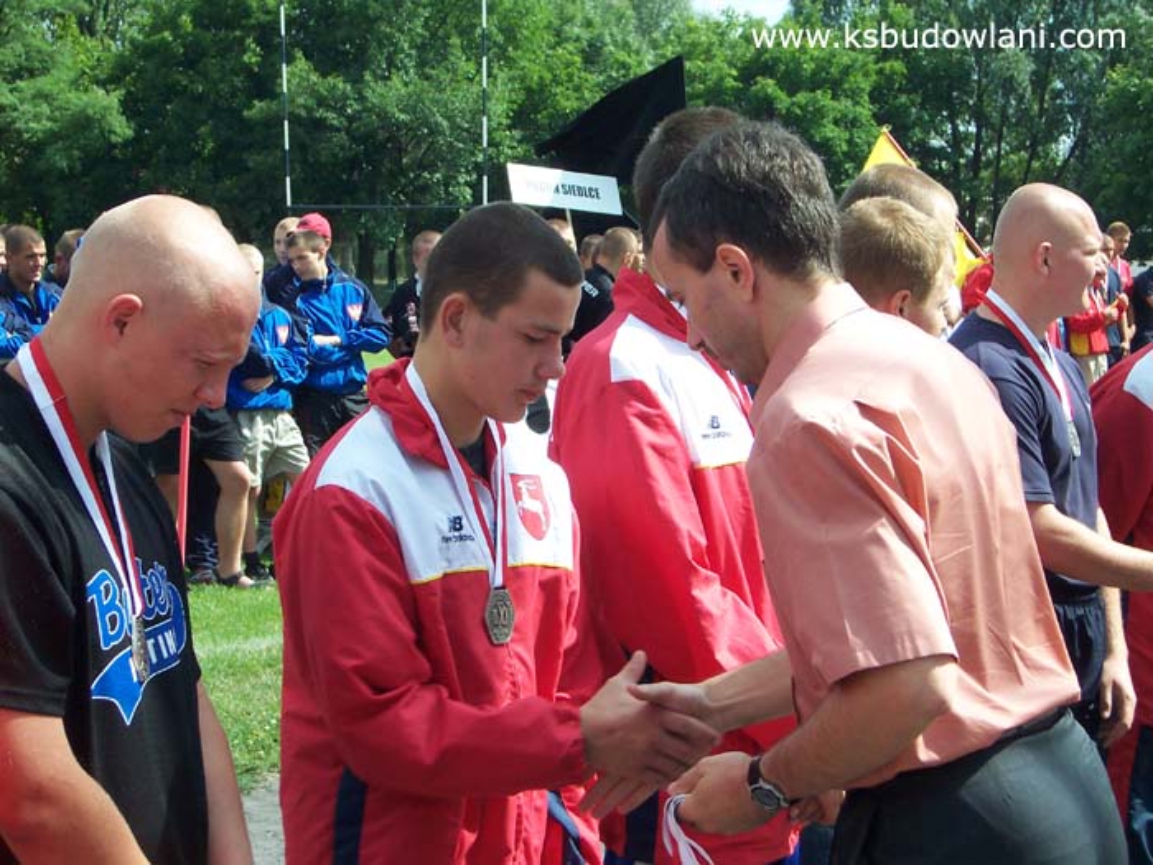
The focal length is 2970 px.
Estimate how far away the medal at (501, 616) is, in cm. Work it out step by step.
Endpoints: (499, 586), (499, 646)
True span ≈ 6.7 cm
Span in pixels = 646 - 586 = 60 px
Distance from the camera = focal length × true span / span in pixels = 2970 × 6.7 / 60 = 331.6 cm
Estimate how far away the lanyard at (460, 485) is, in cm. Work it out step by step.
Endpoints: (410, 362), (502, 588)
True span ≈ 28.0 cm
Span in pixels = √((502 - 410)² + (588 - 362)²) = 244 px
Distance from the camera = focal length × true span / span in pixels = 2970 × 28.0 / 244 = 340.8 cm
